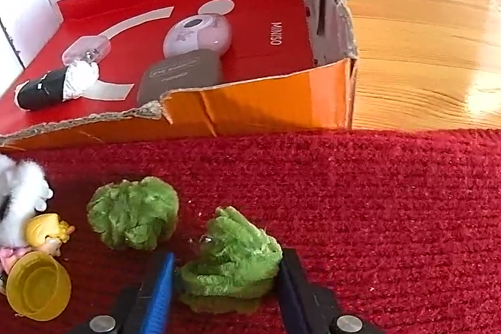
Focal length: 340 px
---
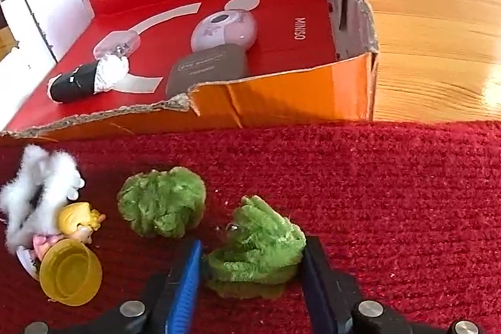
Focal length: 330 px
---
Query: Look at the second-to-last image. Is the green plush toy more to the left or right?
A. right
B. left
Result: B
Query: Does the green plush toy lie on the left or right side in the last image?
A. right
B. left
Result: B
